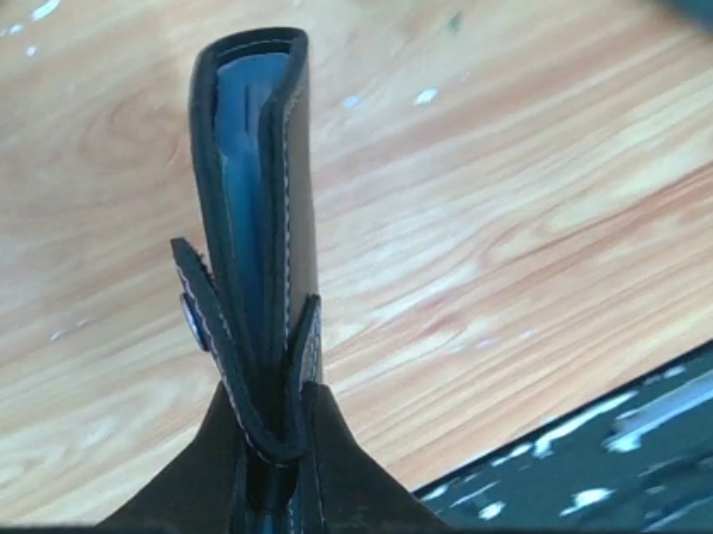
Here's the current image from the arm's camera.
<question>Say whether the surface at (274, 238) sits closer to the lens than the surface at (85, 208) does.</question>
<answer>yep</answer>
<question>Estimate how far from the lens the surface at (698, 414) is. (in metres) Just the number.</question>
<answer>0.315</answer>
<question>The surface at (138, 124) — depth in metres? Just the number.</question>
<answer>0.235</answer>
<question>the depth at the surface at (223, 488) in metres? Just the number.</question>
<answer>0.090</answer>
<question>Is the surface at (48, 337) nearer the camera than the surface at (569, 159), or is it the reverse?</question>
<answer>surface at (48, 337)</answer>
